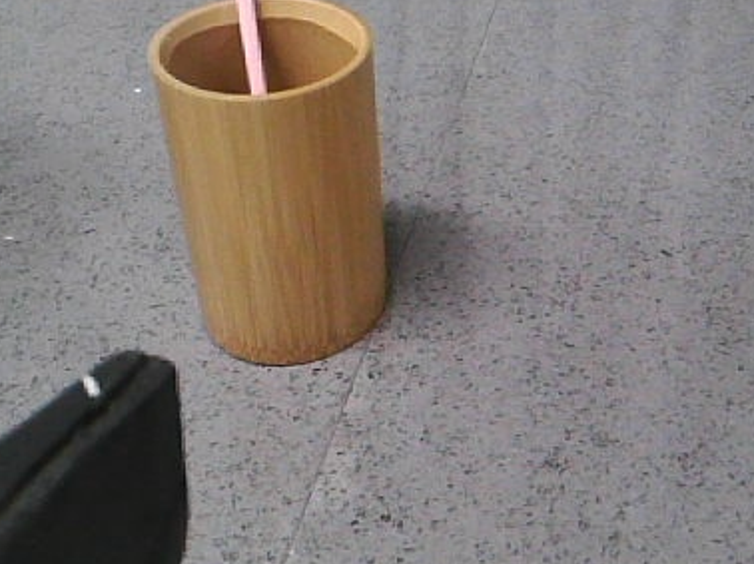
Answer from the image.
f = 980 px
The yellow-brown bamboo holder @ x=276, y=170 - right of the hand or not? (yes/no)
no
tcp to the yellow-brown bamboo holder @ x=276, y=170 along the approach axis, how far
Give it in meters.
approx. 0.225 m
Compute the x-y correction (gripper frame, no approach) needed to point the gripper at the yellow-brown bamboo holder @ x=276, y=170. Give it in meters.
0.074 m to the left; 0.059 m down
